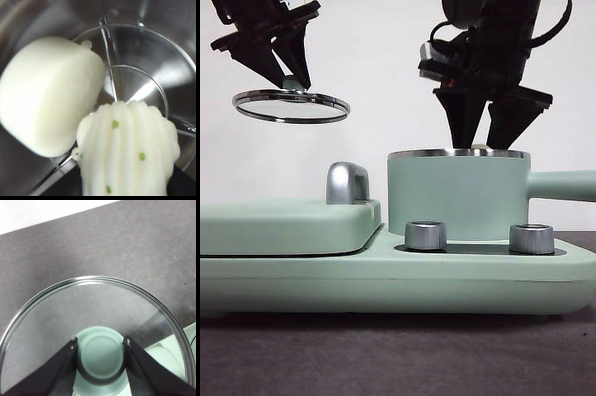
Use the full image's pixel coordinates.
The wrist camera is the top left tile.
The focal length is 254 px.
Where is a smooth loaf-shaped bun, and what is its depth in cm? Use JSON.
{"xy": [48, 93], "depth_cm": 11.0}
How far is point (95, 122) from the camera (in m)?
0.108
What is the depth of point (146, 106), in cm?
11.1
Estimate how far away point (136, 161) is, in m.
0.097
